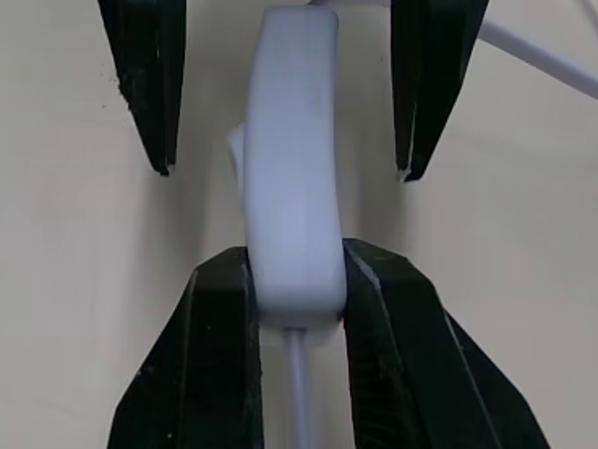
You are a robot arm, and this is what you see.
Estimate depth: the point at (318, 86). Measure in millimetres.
99 millimetres
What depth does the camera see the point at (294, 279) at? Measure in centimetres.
8.5 centimetres
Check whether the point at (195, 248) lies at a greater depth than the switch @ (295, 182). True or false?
true
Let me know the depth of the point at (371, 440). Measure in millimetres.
78 millimetres
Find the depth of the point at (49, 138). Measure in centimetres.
17.2 centimetres
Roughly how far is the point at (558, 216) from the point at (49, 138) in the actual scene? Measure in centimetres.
15.0 centimetres
